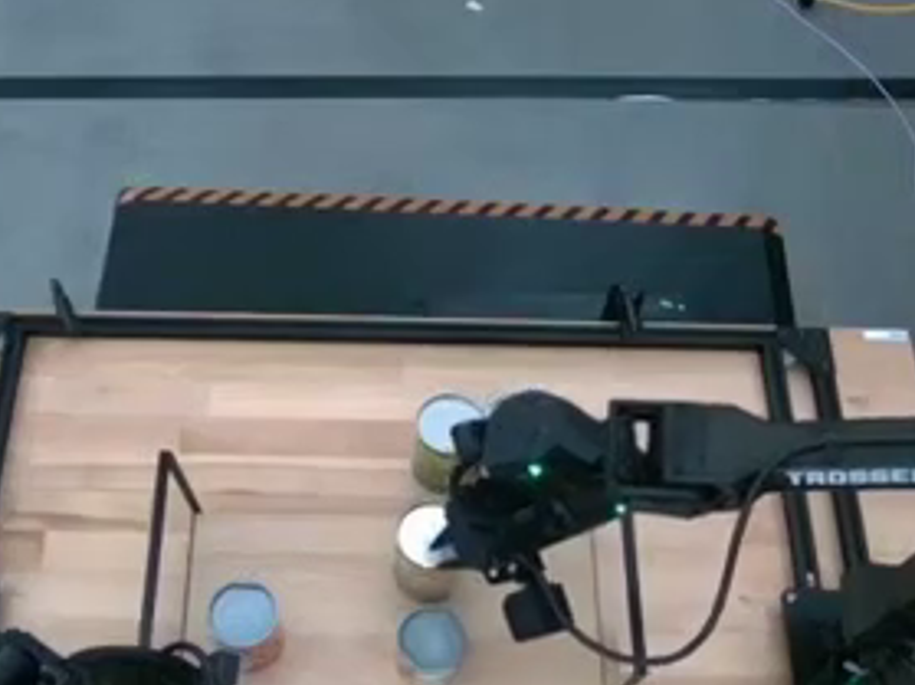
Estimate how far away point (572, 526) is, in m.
0.797
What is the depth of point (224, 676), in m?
0.767
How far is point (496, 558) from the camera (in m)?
0.775
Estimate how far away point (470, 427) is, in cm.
84.9
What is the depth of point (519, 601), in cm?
81.6
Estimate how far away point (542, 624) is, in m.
0.813
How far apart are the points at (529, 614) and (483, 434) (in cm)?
15.1
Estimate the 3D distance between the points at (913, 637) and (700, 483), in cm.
33.3
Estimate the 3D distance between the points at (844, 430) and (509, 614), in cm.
27.8
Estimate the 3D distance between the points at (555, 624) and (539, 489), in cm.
11.0
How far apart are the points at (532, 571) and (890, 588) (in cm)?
31.8
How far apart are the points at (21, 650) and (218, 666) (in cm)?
14.1
